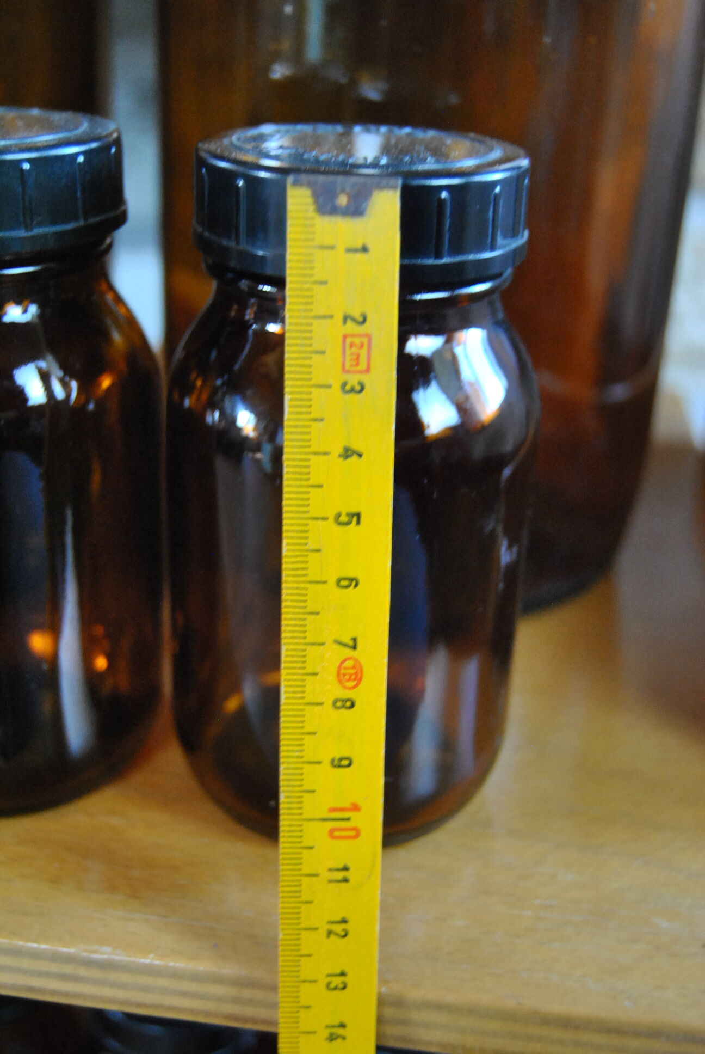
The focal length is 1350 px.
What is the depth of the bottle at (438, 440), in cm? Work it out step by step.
Endpoints: (389, 124), (389, 842)
Actual size: about 12.7 cm
Size in pixels = 842 - 124 = 718 px
Distance = focal length * actual size / size in pixels = 1350 * 12.7 / 718 = 23.9 cm
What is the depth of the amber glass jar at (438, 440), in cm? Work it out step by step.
Endpoints: (389, 127), (389, 842)
Actual size: about 12.6 cm
Size in pixels = 842 - 127 = 715 px
Distance = focal length * actual size / size in pixels = 1350 * 12.6 / 715 = 23.8 cm
